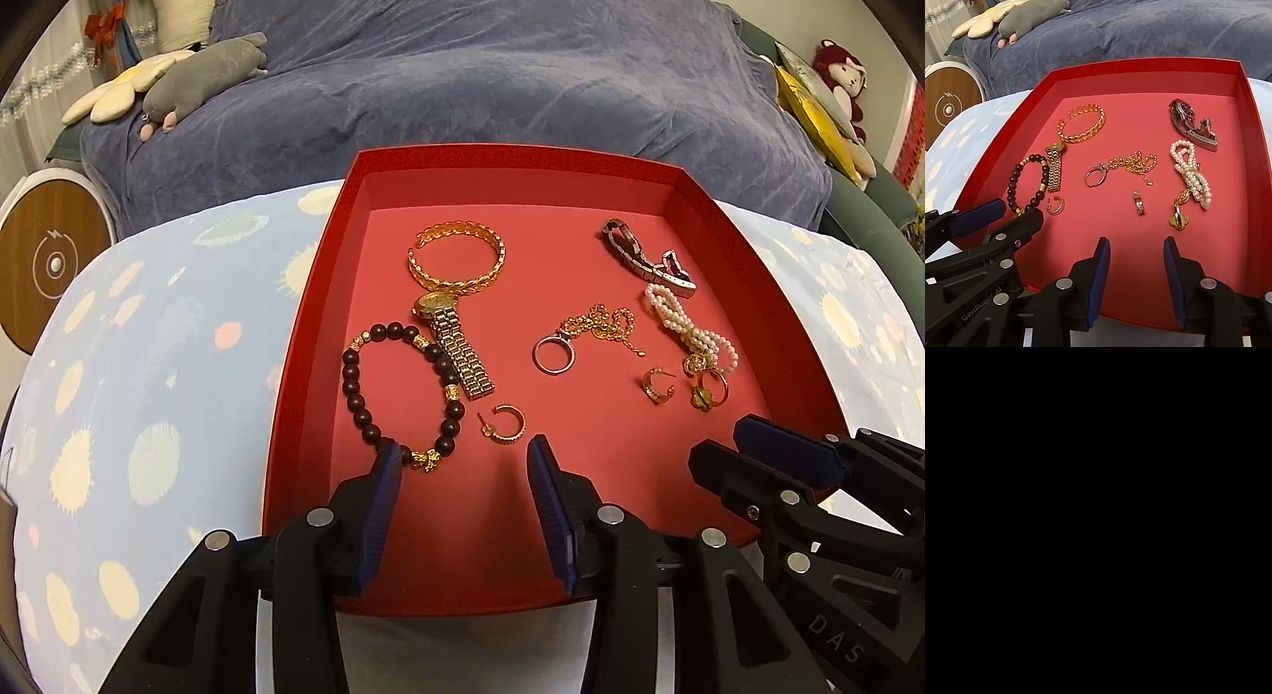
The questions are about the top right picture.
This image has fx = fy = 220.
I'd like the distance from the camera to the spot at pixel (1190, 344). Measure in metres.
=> I'd say 0.093m.
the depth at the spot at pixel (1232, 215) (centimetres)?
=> It's about 13.3cm away.
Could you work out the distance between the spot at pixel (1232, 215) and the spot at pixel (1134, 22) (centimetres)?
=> About 72.8cm apart.
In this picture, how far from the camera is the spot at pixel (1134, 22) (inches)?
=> Around 23.9in.
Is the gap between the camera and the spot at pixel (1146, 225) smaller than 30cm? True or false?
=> true
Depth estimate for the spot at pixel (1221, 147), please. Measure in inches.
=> Maybe 6.7in.
